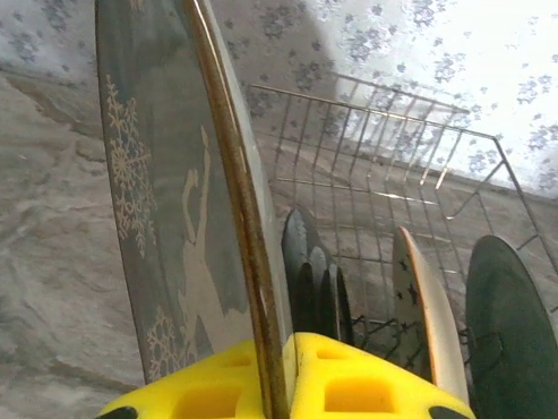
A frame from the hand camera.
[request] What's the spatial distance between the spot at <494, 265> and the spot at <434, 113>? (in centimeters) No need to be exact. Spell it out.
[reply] thirty-two centimetres
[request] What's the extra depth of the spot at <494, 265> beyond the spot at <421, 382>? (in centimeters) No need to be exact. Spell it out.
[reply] twenty-nine centimetres
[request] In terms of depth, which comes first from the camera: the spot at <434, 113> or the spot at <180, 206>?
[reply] the spot at <180, 206>
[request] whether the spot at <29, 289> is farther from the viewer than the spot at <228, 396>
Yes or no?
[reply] yes
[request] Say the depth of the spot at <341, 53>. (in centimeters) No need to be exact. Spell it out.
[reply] fifty-seven centimetres
